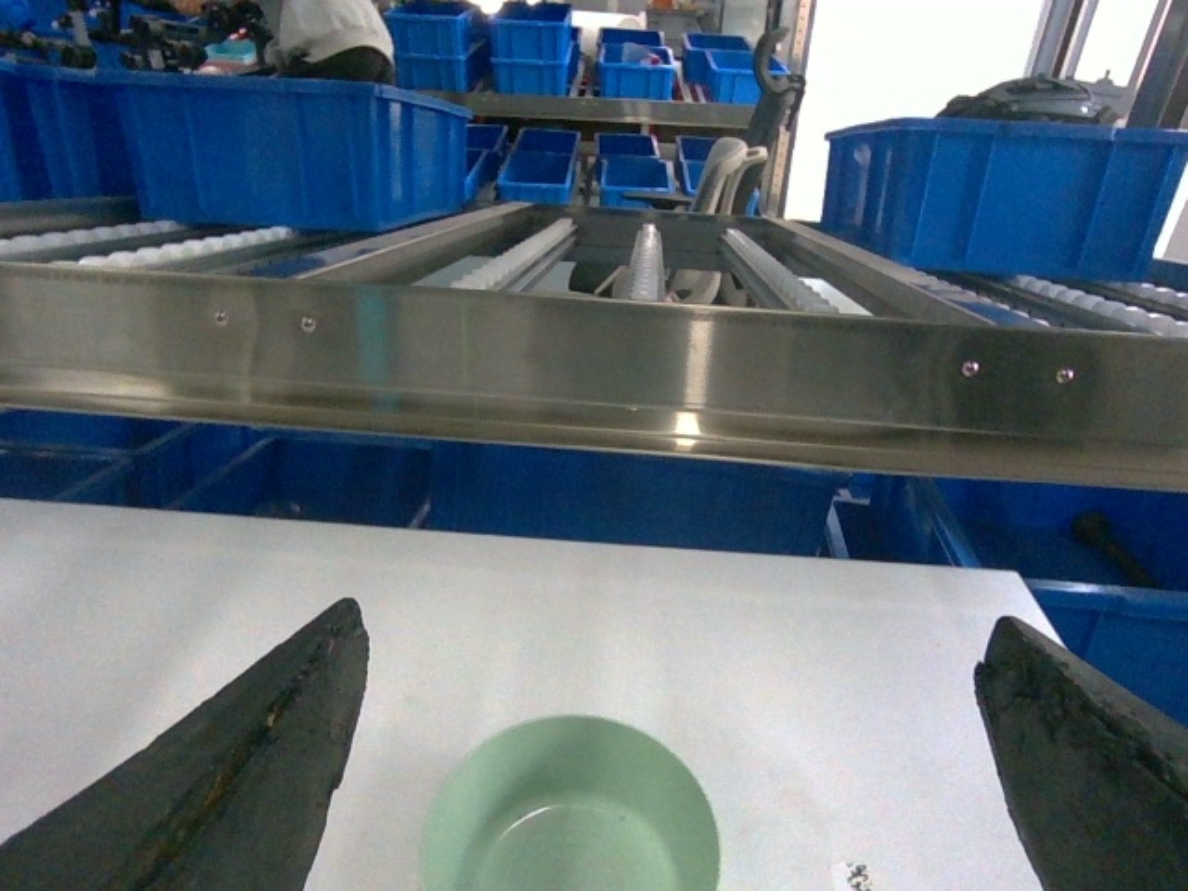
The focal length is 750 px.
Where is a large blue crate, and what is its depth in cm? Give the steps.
Location: (947, 193)
Edge pixels: (999, 272), (1009, 124)
Apparent size = √((1009 − 999)² + (272 − 124)²) = 148 px
Actual size ≈ 16.5 cm
Depth = focal length × actual size / apparent size = 750 × 16.5 / 148 = 83.6 cm
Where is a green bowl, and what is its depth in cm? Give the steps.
Location: (570, 802)
Edge pixels: (435, 803), (708, 803)
Apparent size = 708 − 435 = 273 px
Actual size ≈ 11.9 cm
Depth = focal length × actual size / apparent size = 750 × 11.9 / 273 = 32.7 cm
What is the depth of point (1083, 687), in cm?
8.1
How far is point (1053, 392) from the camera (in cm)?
47.3
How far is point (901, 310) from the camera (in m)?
0.64
